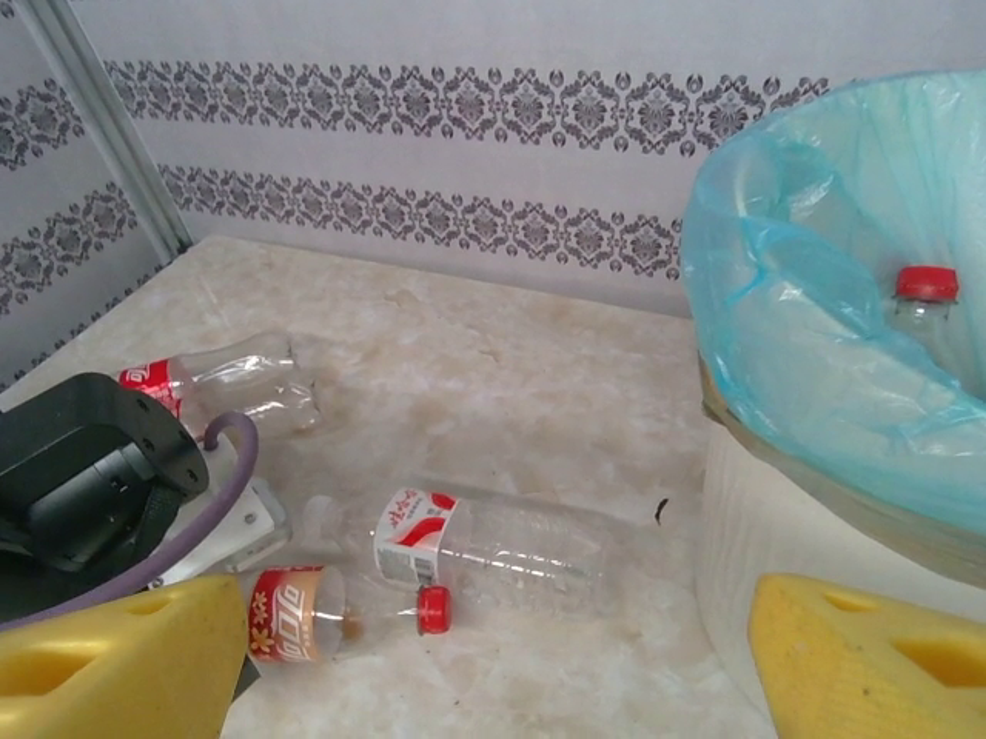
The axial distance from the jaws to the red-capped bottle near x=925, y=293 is 10.1 inches.
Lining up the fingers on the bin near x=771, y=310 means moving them 3.5 inches right and 0.3 inches up.
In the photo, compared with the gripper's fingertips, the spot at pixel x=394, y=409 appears higher.
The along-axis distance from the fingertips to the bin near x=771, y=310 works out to 4.5 inches.
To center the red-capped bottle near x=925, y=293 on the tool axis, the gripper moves 9.7 inches right and 1.3 inches down.
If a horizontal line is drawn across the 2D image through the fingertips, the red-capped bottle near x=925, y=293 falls above it.
